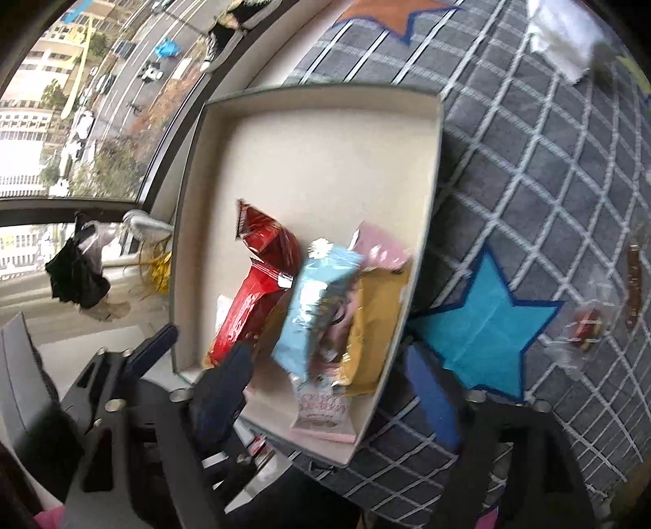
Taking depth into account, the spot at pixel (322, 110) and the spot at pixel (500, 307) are 19.0 centimeters apart.
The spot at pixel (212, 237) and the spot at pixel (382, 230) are 15.0 centimeters apart.
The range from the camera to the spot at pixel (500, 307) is 13.6 centimeters.
